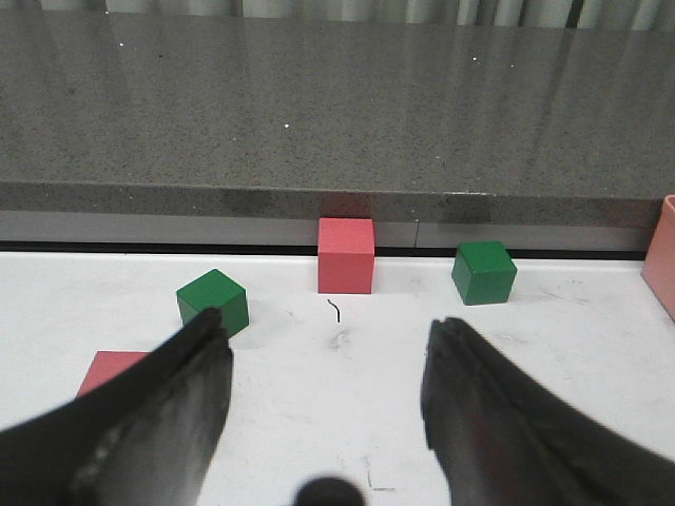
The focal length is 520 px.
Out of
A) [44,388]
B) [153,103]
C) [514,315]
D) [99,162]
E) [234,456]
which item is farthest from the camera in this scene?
[153,103]

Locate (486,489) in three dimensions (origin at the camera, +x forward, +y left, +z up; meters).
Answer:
(0.088, -0.025, -0.044)

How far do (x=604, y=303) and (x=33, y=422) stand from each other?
1.982ft

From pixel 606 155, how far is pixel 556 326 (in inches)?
9.50

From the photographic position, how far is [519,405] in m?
0.079

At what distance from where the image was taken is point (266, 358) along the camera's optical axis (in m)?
0.499

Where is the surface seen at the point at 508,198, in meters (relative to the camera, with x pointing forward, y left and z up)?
(0.570, -0.187, 0.034)

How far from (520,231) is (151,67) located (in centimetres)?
61.1

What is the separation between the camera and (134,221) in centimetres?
59.7

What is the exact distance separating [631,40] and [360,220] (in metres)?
0.794

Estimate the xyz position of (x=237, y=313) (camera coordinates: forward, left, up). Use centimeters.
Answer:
(50.9, 9.9, -8.3)

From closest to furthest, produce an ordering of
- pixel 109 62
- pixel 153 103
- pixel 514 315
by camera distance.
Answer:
pixel 514 315 → pixel 153 103 → pixel 109 62

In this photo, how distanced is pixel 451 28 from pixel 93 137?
72.7 cm

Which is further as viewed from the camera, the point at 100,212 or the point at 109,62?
the point at 109,62

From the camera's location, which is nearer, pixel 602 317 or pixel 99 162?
pixel 602 317

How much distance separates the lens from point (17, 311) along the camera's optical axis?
1.762 feet

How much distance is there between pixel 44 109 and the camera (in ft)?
2.282

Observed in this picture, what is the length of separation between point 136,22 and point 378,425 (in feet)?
2.954

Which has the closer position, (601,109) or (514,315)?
(514,315)

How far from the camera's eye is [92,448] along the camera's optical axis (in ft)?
0.213

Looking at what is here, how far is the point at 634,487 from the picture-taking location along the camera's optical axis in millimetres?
61

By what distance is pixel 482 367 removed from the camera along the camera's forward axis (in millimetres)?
91

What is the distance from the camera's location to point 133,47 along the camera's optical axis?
0.893 m
